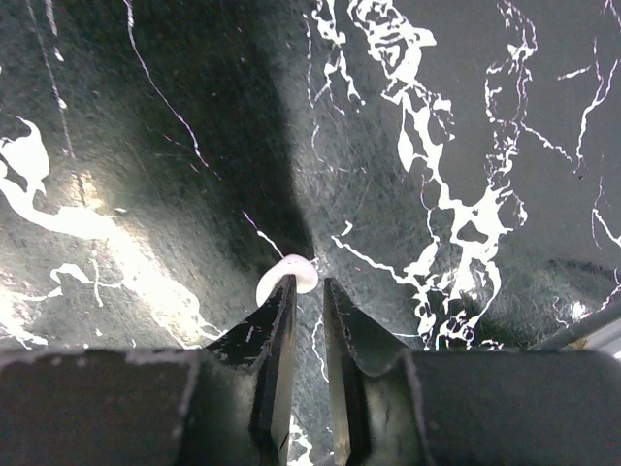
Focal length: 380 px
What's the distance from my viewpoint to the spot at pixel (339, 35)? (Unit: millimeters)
135 millimeters
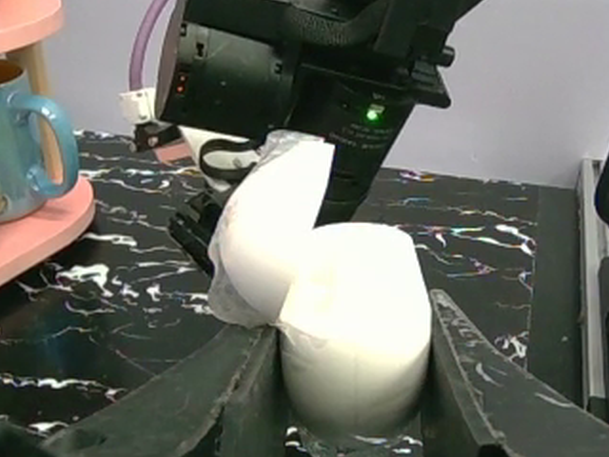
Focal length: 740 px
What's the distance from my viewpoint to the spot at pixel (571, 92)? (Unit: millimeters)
742 millimeters
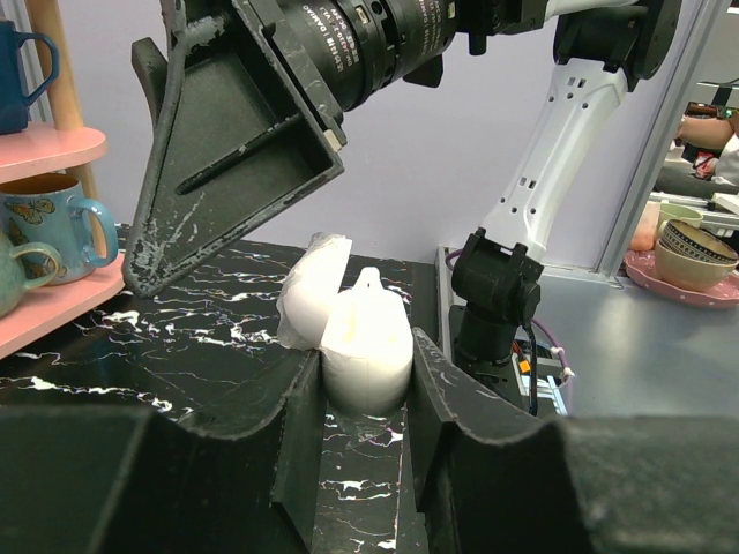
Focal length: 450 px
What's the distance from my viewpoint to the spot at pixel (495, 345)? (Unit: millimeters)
502 millimeters
